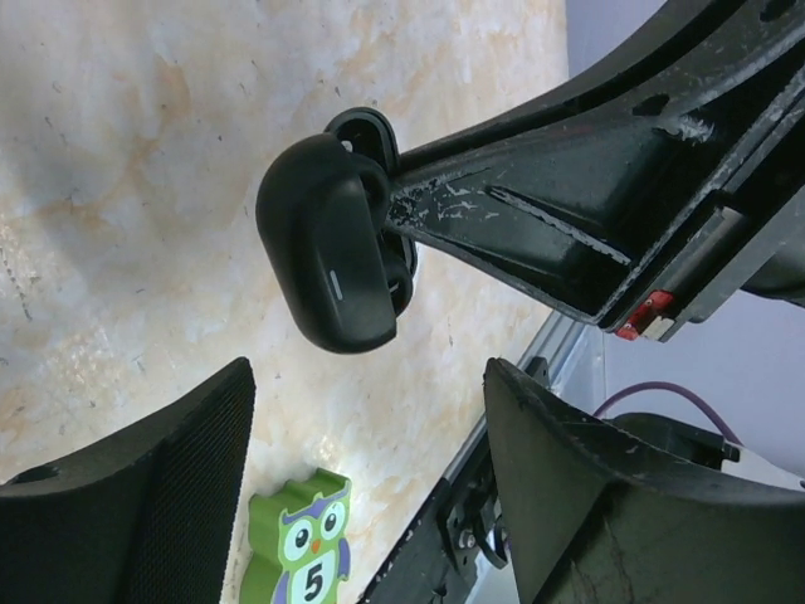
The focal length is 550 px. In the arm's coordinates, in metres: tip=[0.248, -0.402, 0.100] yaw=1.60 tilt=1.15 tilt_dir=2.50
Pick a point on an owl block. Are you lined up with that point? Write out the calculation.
Owl block: pixel (299, 565)
Spot straight below the gripper: (184, 344)
Gap right in the image ≈ 0.045 m
Gap up in the image ≈ -0.101 m
Image right, in the arm's axes = (cos(yaw), sin(yaw)) = (cos(1.60), sin(1.60)) = (-0.029, 1.000)
Image up, in the arm's axes = (-sin(yaw), cos(yaw)) = (-1.000, -0.029)
Move = gap right * image right + gap up * image up = 0.045 * (-0.029, 1.000) + (-0.101) * (-1.000, -0.029) = (0.100, 0.048) m
Target = tip + move = (0.248, -0.402) + (0.100, 0.048) = (0.348, -0.354) m
Distance to move = sqrt(0.100^2 + 0.048^2) = 0.111 m
Lined up (within 0.02 m)? 0.111 >= 0.02, so no
